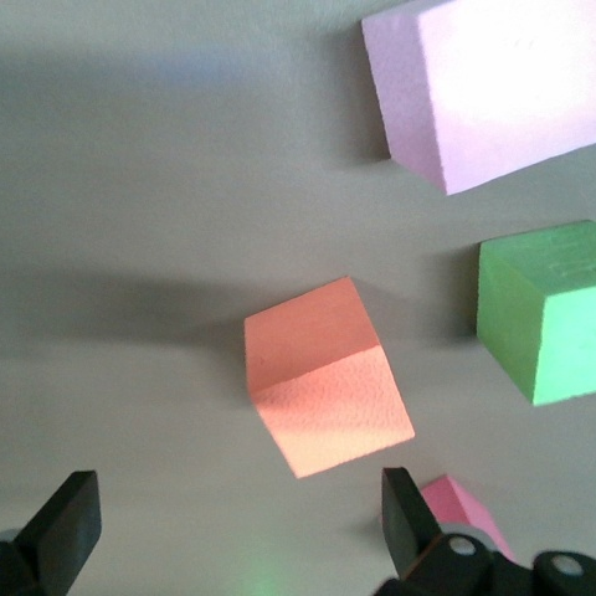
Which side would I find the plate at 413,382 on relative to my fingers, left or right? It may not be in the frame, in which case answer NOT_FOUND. NOT_FOUND
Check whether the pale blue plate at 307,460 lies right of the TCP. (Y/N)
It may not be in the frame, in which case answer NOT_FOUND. NOT_FOUND
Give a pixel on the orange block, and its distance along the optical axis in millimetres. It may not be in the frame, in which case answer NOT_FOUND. 327,391, 208 millimetres
